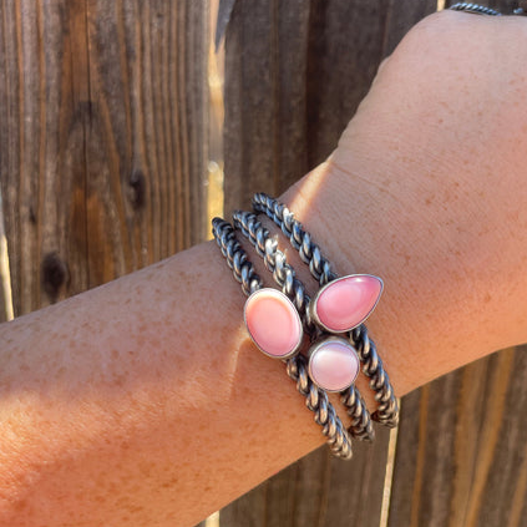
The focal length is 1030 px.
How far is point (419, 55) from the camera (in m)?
0.27
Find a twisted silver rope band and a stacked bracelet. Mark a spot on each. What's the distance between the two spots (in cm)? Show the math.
Twisted silver rope band: pixel (292, 364), depth ~ 23.5 cm
Stacked bracelet: pixel (312, 322), depth ~ 23.5 cm
Difference in the image plane ~ 1.1 cm
Depth difference = 23.5 - 23.5 = 0.0 cm
Total distance = sqrt(difference in the image plane**2 + depth difference**2) = sqrt(1.1**2 + 0.0**2) = 1.1 cm
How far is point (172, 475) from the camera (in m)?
0.23
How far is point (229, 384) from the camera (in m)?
0.23
